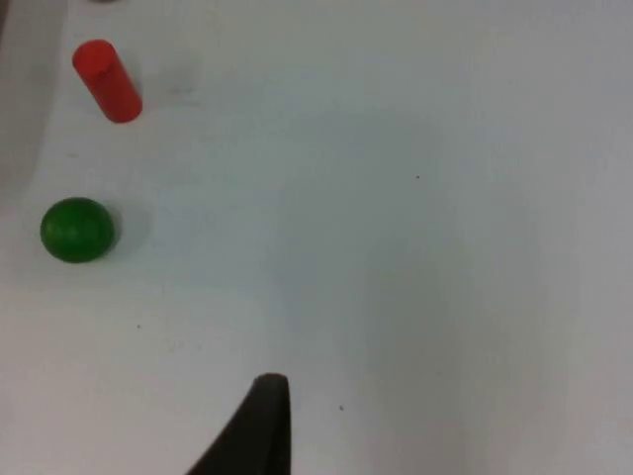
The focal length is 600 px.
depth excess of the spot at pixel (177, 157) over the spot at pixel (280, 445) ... 0.352 metres.
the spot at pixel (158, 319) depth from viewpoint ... 0.397 metres.
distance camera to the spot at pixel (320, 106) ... 0.457 metres.
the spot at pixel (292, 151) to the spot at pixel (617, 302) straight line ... 0.241 metres.
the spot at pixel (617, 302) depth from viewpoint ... 0.390 metres.
